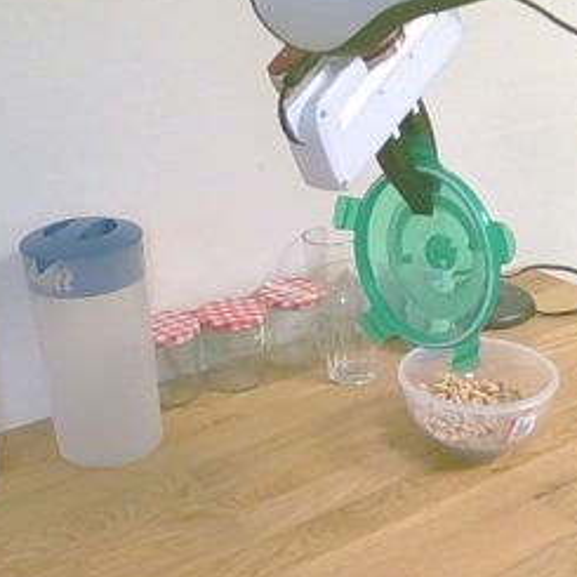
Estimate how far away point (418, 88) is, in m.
0.73
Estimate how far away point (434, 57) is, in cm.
73.7
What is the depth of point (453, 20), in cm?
74.4
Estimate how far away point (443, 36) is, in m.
0.74
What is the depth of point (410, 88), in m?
0.72
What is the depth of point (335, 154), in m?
0.68
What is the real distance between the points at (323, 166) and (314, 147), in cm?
1.6
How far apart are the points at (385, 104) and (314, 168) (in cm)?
7.8
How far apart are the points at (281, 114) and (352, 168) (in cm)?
7.4
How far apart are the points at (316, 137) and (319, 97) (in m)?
0.03
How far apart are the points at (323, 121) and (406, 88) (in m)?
0.10
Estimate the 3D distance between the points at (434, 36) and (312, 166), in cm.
15.5
